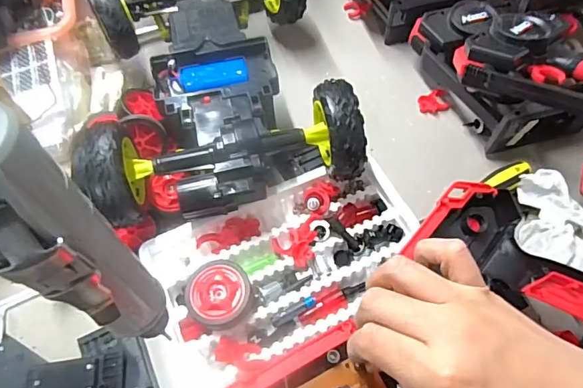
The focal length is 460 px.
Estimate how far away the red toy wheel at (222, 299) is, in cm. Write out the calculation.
Opposite edges: (218, 259), (218, 329)
Real size ≈ 6.2 cm
Size in pixels = 329 - 259 = 70 px
Depth = focal length × real size / size in pixels = 460 × 6.2 / 70 = 40.7 cm
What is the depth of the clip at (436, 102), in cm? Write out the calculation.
Opposite edges: (419, 109), (447, 100)
Real size ≈ 3.7 cm
Size in pixels = √((447 - 419)² + (109 - 100)²) = 29 px
Depth = focal length × real size / size in pixels = 460 × 3.7 / 29 = 58.7 cm
